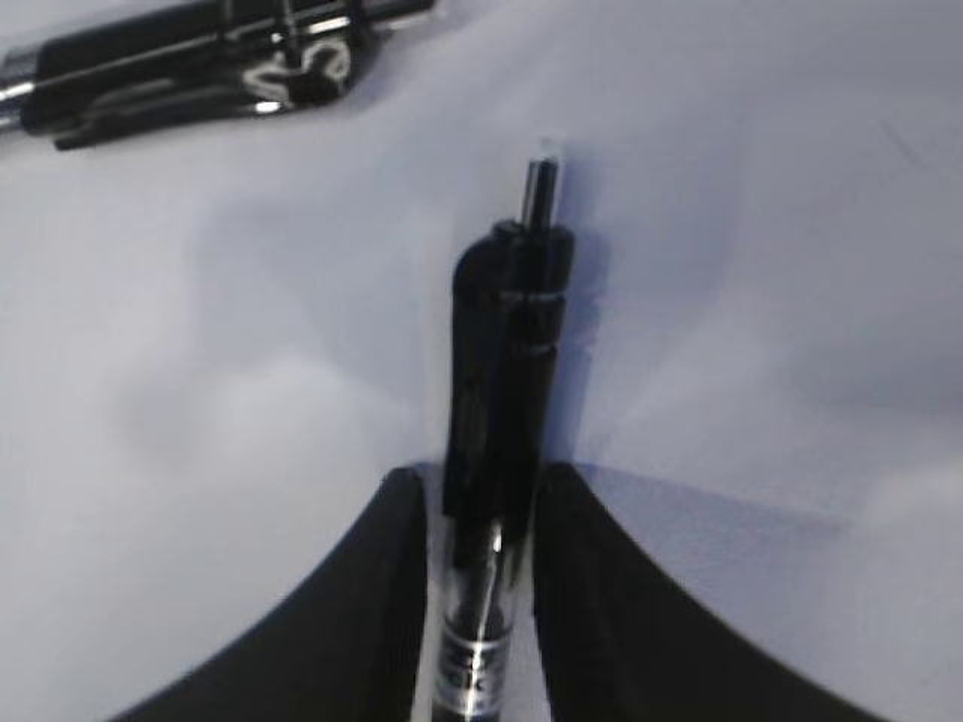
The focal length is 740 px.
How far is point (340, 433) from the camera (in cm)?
12.1
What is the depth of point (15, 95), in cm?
9.8
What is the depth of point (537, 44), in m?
0.097
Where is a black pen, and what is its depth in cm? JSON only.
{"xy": [504, 391], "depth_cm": 10.3}
